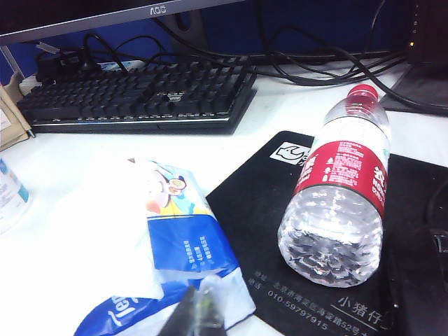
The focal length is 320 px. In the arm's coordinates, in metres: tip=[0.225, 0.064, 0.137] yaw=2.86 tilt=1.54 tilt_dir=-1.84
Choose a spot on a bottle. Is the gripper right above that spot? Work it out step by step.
Bottle: at (330, 230)
Where the gripper would land: below the image
Gap right in the image ≈ 0.056 m
Gap up in the image ≈ 0.075 m
Image right, in the arm's axes = (cos(yaw), sin(yaw)) = (cos(2.86), sin(2.86)) = (-0.961, 0.278)
Image up, in the arm's axes = (-sin(yaw), cos(yaw)) = (-0.278, -0.961)
Move = gap right · image right + gap up · image up = 0.056 · (-0.961, 0.278) + 0.075 · (-0.278, -0.961) = (-0.075, -0.057) m
Goal = tip + move = (0.225, 0.064) + (-0.075, -0.057) = (0.150, 0.007) m
Distance to move = √((-0.075)² + (-0.057)²) = 0.094 m
Lined up (within 0.02 m)? 0.094 ≥ 0.02, so no
